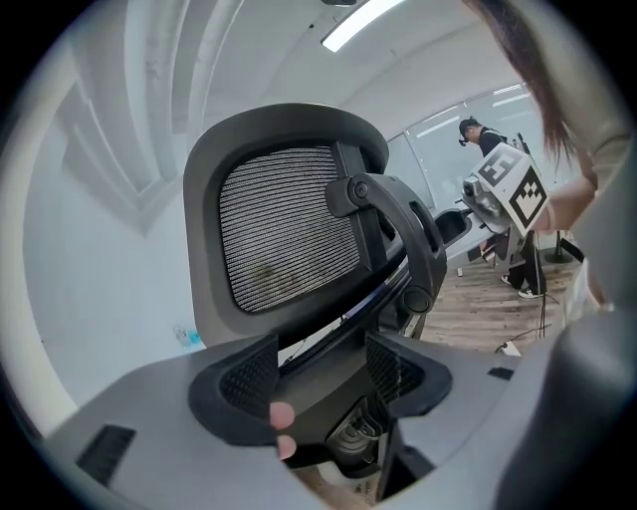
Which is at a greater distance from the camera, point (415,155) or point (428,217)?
Point (415,155).
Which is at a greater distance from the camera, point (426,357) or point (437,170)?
Point (437,170).
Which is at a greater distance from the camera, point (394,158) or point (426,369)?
Point (394,158).
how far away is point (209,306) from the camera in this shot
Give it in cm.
About 8.9 centimeters.
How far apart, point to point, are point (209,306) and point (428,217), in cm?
About 18.4 centimeters.
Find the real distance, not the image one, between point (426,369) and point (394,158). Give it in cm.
About 279.3 centimeters.
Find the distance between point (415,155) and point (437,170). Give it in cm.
About 40.2 centimeters.
